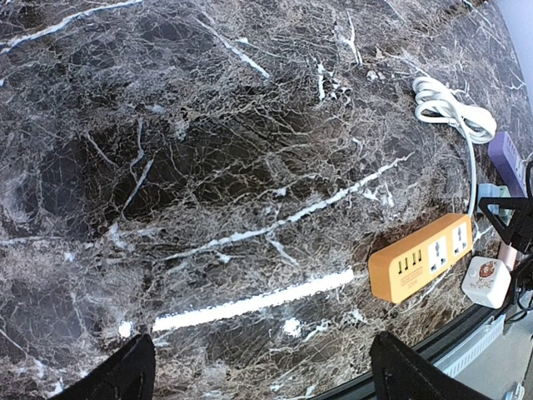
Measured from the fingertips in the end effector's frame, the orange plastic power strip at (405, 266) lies 5.5 inches right, 2.8 inches down and 5.5 inches forward.
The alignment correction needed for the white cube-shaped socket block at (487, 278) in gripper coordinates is 12.1 inches right and 5.1 inches down.
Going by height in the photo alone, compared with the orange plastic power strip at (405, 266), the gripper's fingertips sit lower.
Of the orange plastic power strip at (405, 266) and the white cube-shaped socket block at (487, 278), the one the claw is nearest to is the orange plastic power strip.
